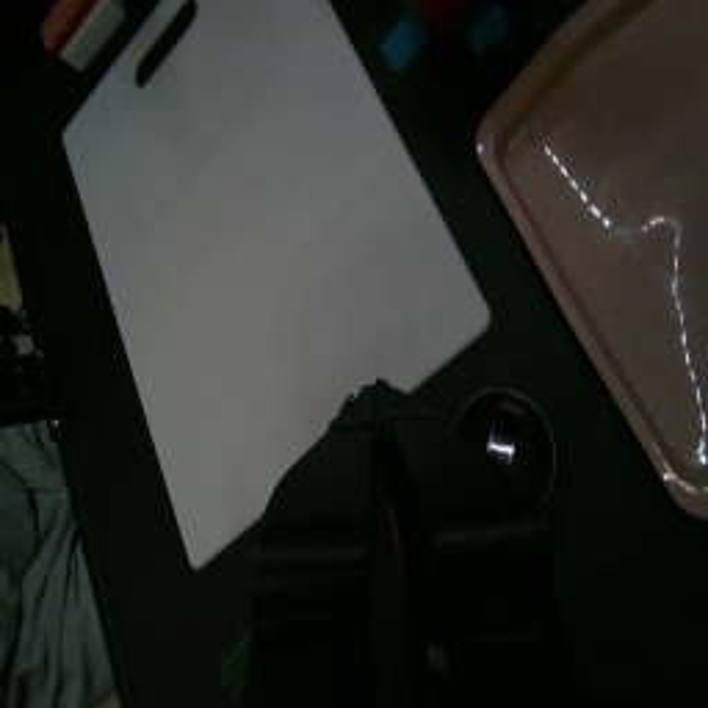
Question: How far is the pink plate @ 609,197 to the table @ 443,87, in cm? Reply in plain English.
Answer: The pink plate @ 609,197 and the table @ 443,87 sit about 12.8 cm from each other.

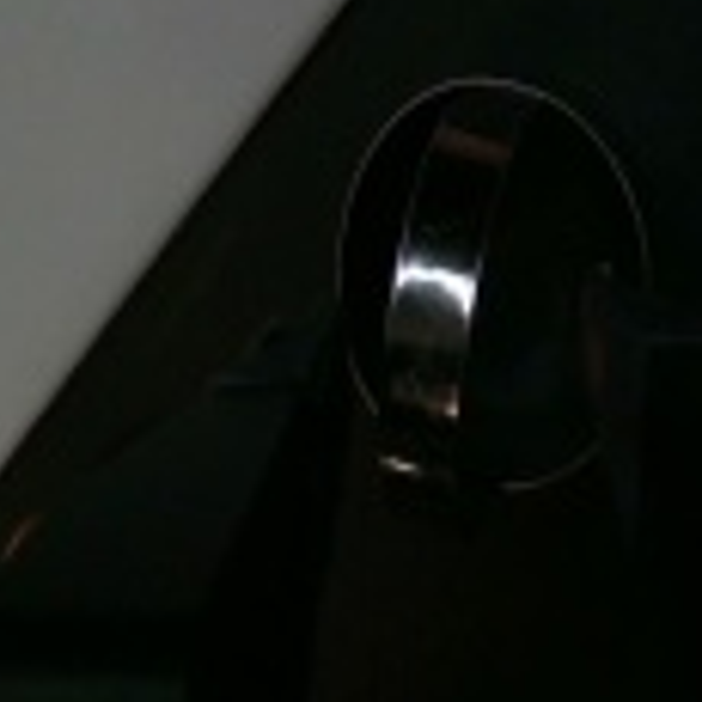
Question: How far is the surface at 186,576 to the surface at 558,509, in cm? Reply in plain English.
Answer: The surface at 186,576 and the surface at 558,509 sit about 13.6 cm from each other.

